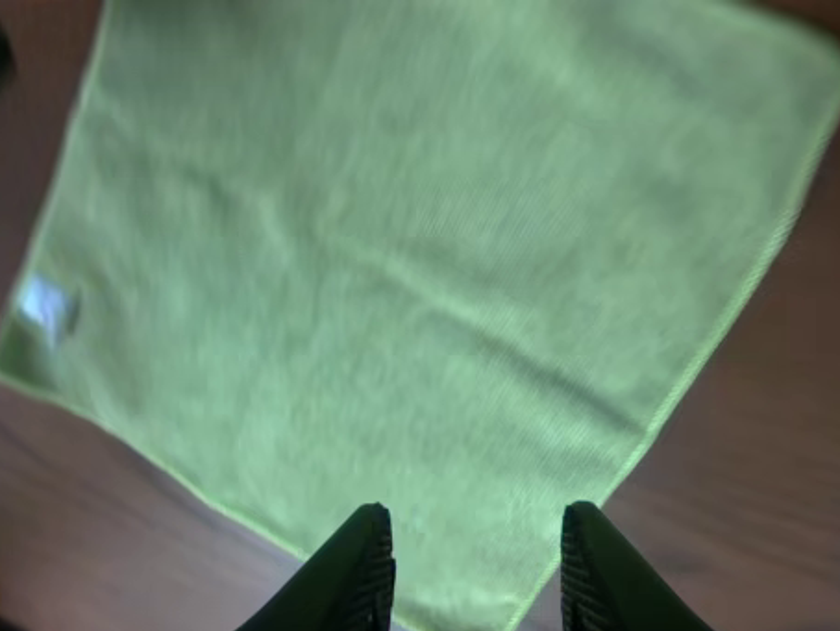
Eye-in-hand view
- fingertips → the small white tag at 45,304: 0.305 m.
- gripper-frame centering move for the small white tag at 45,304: Left: 0.218 m, down: 0.043 m.
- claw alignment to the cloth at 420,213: Left: 0.022 m, up: 0.011 m.
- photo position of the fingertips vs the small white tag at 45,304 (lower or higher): Lower.
